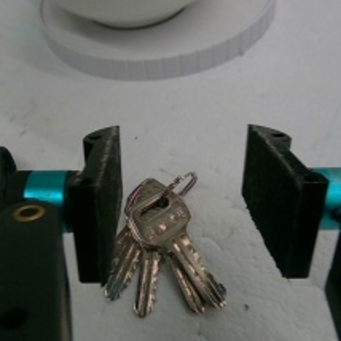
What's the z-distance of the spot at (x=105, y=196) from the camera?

about 0.087 metres

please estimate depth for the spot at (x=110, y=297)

about 0.135 metres

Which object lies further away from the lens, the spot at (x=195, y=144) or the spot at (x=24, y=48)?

the spot at (x=24, y=48)

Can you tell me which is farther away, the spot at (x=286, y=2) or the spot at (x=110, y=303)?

the spot at (x=286, y=2)

